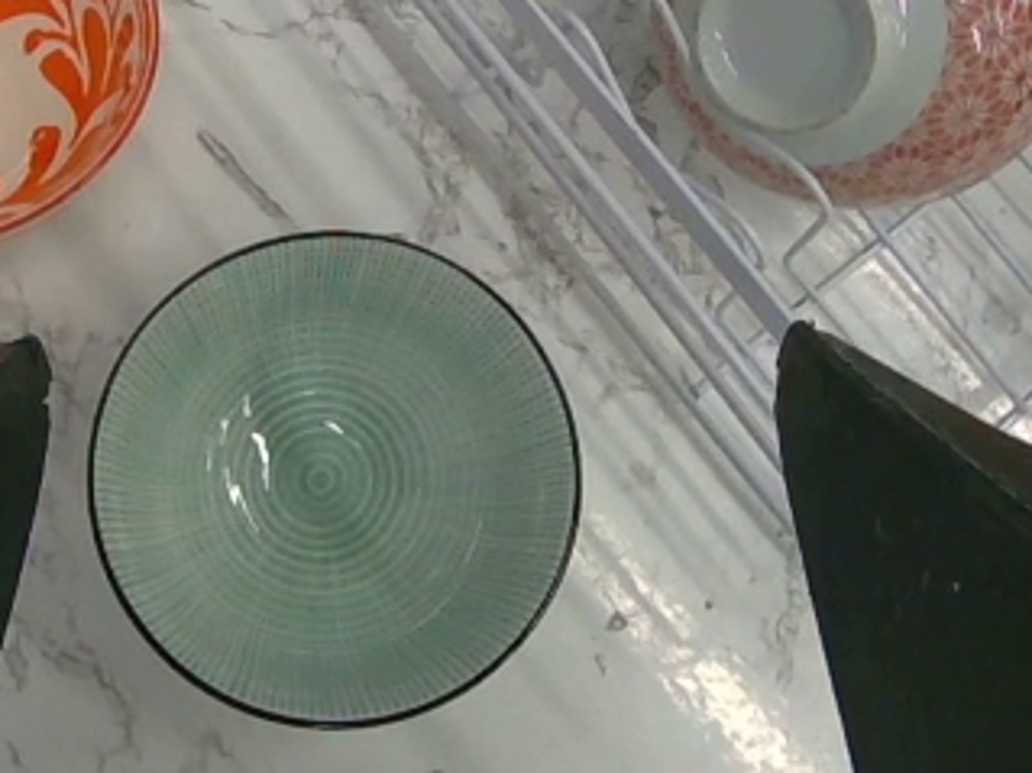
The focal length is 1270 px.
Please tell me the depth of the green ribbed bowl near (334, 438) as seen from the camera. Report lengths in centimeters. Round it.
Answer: about 34 cm
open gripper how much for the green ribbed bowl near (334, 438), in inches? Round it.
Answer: about 4 in
